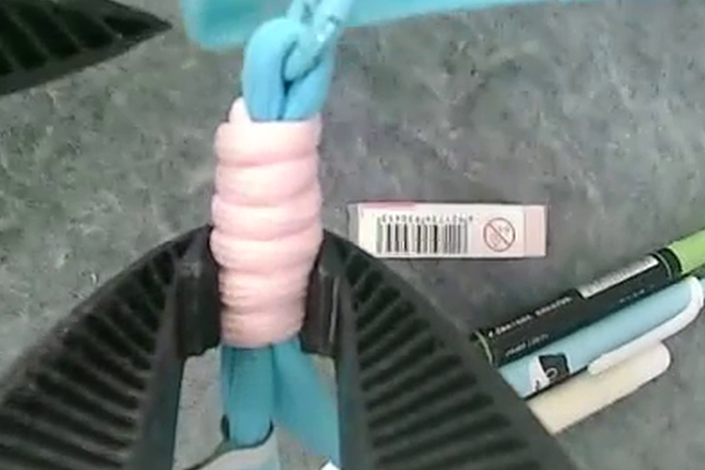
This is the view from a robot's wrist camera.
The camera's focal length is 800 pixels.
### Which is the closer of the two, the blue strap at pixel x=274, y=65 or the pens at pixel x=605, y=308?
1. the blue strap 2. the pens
1. the blue strap

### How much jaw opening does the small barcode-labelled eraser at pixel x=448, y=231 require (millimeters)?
16 mm

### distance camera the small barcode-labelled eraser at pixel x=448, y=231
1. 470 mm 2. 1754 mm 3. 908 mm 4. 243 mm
4. 243 mm

